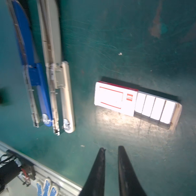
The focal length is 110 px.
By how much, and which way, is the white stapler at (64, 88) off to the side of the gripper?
3.5 in to the left
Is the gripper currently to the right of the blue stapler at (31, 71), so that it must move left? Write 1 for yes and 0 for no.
1
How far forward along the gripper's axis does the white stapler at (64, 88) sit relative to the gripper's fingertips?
5.5 in
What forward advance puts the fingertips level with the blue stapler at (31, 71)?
6.7 in
